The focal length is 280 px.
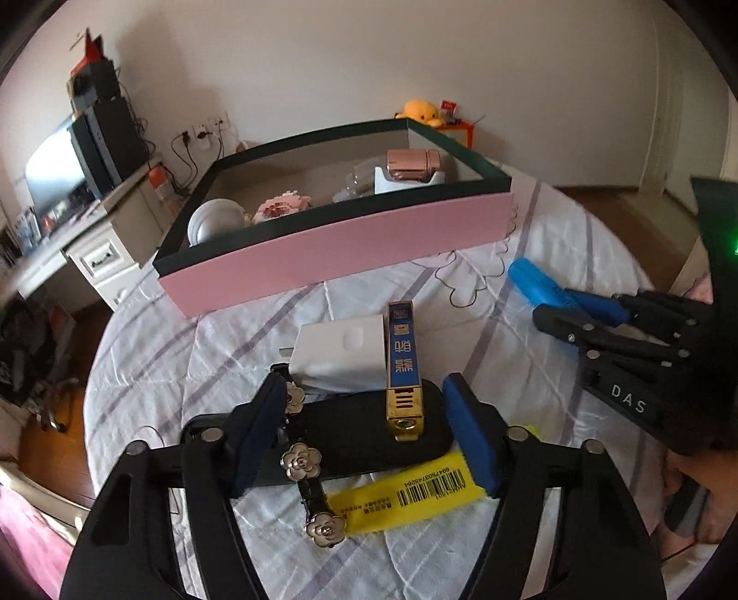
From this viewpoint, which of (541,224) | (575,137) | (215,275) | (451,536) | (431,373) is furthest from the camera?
(575,137)

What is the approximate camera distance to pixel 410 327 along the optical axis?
0.15 metres

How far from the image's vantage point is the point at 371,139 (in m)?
0.34

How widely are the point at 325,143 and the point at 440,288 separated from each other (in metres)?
0.27

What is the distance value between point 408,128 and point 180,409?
1.336 ft

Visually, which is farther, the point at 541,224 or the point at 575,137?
the point at 575,137

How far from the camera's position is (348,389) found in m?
0.14

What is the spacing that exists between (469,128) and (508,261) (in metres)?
1.15

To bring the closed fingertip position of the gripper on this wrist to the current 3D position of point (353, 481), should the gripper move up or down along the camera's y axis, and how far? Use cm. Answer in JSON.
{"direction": "down", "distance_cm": 4.8}

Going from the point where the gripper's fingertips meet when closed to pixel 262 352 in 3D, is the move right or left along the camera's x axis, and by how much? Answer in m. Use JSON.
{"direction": "left", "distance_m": 0.062}

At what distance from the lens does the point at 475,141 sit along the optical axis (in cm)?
126.2

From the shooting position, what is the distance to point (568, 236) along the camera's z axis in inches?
8.25

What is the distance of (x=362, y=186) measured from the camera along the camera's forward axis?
245 millimetres

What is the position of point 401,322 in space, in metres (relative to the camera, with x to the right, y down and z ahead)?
(0.021, 0.010, 0.151)

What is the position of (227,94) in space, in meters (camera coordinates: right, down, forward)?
(-0.566, -0.878, 0.855)

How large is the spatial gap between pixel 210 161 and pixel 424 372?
1330 millimetres

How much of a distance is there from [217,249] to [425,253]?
15.0 centimetres

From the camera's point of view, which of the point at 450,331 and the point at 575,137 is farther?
the point at 575,137

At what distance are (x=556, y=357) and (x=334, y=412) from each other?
0.13 m

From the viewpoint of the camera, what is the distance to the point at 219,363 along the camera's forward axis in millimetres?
168

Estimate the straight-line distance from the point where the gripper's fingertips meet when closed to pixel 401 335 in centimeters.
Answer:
3.0

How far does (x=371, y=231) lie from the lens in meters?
0.19

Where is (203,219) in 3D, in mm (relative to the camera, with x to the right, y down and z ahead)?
(-115, -61, 177)

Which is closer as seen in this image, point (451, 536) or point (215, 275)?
point (451, 536)

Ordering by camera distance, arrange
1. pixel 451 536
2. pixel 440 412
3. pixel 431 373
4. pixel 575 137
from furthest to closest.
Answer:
pixel 575 137, pixel 431 373, pixel 440 412, pixel 451 536

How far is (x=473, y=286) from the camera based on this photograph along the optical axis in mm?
186

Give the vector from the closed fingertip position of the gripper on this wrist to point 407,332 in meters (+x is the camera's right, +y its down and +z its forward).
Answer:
(0.024, -0.020, 0.014)
